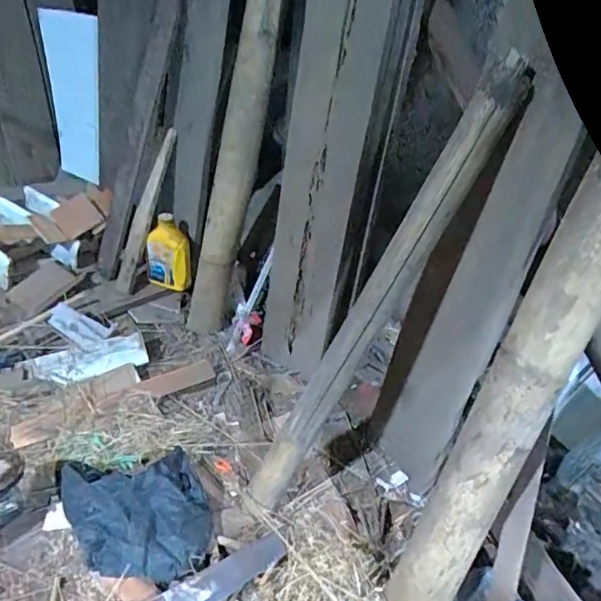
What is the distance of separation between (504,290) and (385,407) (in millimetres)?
391

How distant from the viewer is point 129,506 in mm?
821

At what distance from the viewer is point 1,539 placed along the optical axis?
0.822 meters

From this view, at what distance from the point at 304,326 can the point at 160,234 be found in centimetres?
44.3

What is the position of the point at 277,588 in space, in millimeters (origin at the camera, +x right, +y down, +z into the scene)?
(-33, 426, 775)

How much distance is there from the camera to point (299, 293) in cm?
116.9

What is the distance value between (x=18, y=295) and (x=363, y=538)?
3.221 ft

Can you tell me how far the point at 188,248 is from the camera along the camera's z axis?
4.382 feet

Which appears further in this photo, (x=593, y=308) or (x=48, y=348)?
(x=48, y=348)

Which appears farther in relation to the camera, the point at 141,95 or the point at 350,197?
the point at 141,95

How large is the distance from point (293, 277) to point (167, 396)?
0.370 m

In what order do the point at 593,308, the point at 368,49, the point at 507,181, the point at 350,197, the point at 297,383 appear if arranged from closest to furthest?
1. the point at 593,308
2. the point at 507,181
3. the point at 368,49
4. the point at 350,197
5. the point at 297,383

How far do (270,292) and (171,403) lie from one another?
0.346 m

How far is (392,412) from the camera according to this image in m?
1.001

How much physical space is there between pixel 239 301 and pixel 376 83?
2.140 ft

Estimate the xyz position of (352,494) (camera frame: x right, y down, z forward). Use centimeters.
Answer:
(9.4, 35.0, 94.9)

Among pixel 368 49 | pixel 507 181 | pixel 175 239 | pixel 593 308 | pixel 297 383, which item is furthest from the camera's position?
pixel 175 239

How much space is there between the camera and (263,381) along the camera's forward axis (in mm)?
1176

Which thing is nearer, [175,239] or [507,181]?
[507,181]

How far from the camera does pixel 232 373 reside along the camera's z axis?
3.905 ft

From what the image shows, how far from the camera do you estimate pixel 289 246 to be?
1150 millimetres

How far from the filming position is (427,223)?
72.4 centimetres

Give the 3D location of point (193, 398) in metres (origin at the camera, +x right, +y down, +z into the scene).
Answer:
(-0.227, 0.208, 1.114)
